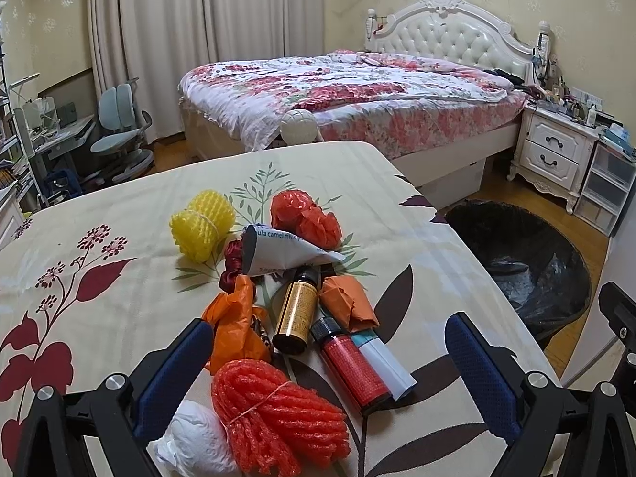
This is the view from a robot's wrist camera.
(1) A rope from the camera is just long enough to reach the desk chair located at (120,141). Would it reach the paper packet located at (284,251) too?
Solution: yes
(2) In the picture, if the paper packet located at (284,251) slid a little to the right, would the sideways gap between the paper packet located at (284,251) and the white tube located at (384,358) widen?
Solution: no
(3) Looking from the camera, on which side of the desk chair located at (120,141) would you find the red-orange wad located at (304,219), left or right?
Solution: right
(4) With only the camera's flash as light, would the white wad located at (200,444) receive more flash light than the desk chair located at (120,141)?
Solution: yes
(5) From the camera's viewpoint, should the desk chair located at (120,141) be moved left or right to close the sideways gap to the red bottle located at (355,369)?
Solution: right
(6) With +z pointing forward from the camera, does the red-orange wad located at (304,219) have the greater z coordinate compared with the red bottle located at (355,369)?
Solution: yes
